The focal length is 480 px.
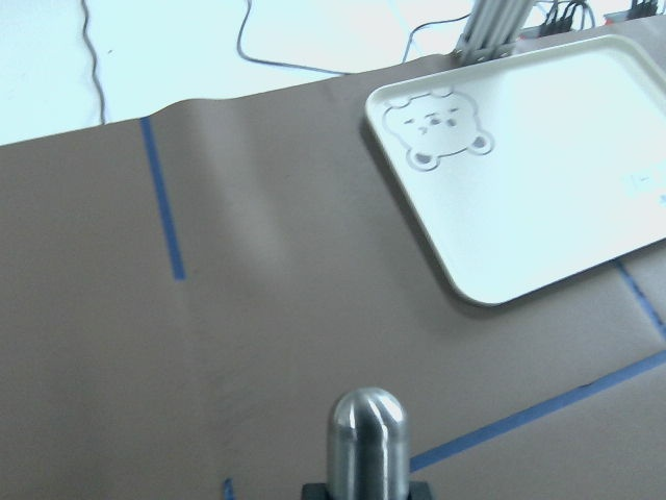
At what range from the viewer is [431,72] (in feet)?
1.86

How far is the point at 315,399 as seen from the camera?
0.38m

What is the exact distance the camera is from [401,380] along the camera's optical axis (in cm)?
39.5

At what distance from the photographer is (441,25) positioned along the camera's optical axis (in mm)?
784

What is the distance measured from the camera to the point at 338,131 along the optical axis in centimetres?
51.6

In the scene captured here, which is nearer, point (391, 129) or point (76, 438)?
point (76, 438)

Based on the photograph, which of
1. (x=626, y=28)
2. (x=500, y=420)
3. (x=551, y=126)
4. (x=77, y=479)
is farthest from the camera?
(x=626, y=28)

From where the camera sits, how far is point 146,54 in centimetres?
70.4

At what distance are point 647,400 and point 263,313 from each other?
0.33 metres

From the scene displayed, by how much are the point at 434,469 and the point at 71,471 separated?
0.864 ft

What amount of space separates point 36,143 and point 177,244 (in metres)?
0.18

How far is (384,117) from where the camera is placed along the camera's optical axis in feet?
1.73

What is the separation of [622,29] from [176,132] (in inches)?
23.64

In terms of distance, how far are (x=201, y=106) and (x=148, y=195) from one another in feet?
0.40

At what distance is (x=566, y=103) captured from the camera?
566 mm

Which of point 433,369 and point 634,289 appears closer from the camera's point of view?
point 433,369

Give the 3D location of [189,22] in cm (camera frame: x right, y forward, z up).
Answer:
(-21.8, 73.5, 35.0)

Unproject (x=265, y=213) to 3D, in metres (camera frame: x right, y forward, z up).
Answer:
(-0.064, 0.459, 0.038)

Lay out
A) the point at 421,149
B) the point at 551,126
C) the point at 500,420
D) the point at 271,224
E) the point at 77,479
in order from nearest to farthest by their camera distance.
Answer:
the point at 77,479, the point at 500,420, the point at 271,224, the point at 421,149, the point at 551,126

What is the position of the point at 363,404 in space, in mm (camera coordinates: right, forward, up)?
(9, 149, -47)

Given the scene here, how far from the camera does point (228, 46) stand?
0.72m

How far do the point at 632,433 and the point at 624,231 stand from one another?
0.20m

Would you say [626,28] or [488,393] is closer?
[488,393]
